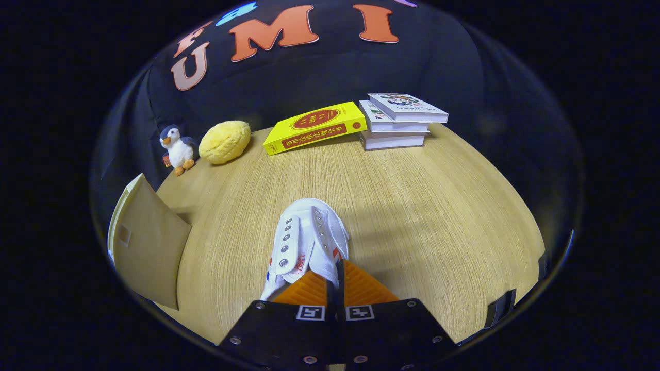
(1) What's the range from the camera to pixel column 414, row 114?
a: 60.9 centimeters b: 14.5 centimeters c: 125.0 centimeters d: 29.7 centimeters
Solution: d
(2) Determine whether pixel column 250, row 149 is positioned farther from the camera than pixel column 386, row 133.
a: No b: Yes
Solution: b
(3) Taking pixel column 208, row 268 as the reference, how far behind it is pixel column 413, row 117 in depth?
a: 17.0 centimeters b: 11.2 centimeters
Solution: b
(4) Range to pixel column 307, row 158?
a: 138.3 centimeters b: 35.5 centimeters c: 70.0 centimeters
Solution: b
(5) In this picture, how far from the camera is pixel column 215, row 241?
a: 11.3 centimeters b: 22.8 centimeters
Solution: b
